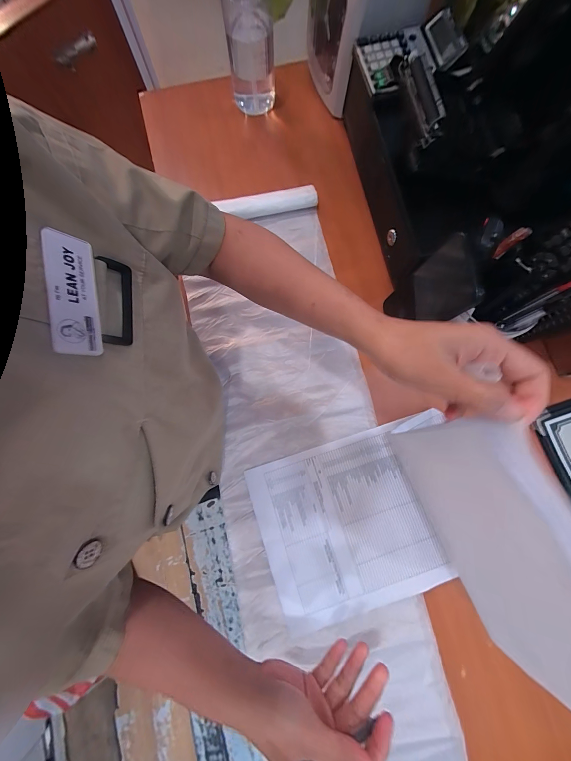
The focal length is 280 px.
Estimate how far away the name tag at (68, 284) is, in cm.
17.0
